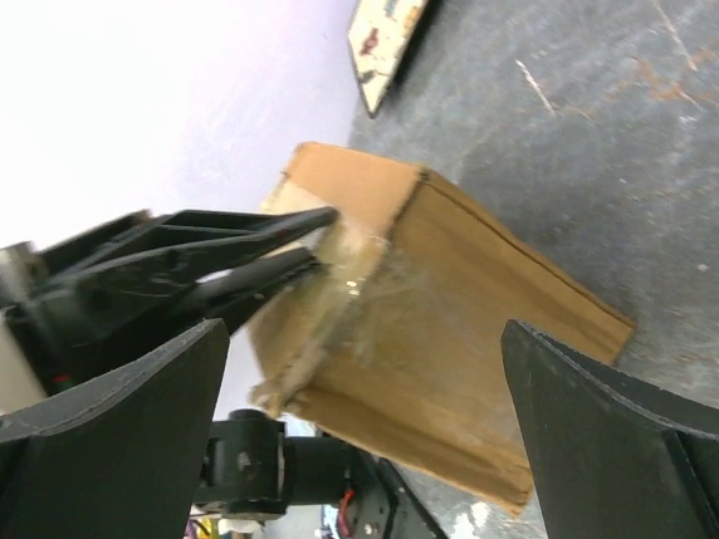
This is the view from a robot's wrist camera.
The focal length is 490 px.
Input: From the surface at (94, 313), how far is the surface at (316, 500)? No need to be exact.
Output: 37 centimeters.
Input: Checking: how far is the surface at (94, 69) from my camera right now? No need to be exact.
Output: 61 centimeters.
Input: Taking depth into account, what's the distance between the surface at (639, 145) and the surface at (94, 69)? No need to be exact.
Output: 63 centimeters.
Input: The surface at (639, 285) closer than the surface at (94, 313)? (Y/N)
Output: N.
